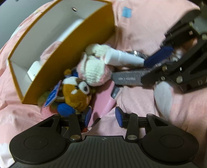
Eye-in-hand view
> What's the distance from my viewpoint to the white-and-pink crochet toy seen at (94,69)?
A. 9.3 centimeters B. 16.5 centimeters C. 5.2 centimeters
B.
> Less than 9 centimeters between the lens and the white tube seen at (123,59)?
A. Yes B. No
B.
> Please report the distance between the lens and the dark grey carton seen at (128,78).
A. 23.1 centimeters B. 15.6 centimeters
B.
